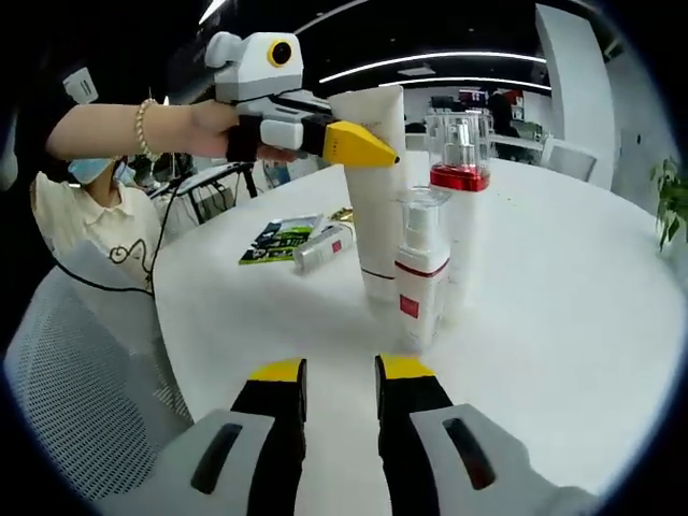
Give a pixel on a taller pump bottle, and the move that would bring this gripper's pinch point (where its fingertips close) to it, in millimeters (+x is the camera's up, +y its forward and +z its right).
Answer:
(457,183), offset (101, -9, 59)

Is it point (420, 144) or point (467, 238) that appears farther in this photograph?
point (420, 144)

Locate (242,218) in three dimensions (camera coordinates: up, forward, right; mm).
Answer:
(103, 540, -251)

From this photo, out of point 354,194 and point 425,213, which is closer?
point 425,213

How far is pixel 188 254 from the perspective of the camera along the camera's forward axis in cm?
42.7

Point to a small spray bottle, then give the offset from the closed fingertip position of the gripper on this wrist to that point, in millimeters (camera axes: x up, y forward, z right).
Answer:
(420, 281), offset (43, -5, 34)

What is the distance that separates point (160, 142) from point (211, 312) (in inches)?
8.34

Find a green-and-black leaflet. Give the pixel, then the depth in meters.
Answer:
[274, 239], 0.386 meters

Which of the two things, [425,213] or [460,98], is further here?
[460,98]

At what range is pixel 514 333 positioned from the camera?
5.93 inches

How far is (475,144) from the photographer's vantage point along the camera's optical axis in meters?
0.109

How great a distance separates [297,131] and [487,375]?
0.227 meters

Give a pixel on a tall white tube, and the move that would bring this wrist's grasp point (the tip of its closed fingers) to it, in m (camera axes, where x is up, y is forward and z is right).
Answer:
(378, 194), offset (0.103, 0.033, 0.017)

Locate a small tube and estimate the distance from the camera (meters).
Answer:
[323, 245], 0.290 meters

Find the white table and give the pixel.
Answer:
[602,323]

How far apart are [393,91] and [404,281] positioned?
125 mm

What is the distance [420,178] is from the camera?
0.568 meters

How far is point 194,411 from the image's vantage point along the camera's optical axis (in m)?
0.136

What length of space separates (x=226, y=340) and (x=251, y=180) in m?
0.851

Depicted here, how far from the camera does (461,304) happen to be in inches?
6.48

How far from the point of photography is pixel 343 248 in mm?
313

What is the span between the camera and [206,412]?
0.137m

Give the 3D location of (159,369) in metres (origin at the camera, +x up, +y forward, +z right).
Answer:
(-0.130, 0.180, -0.213)
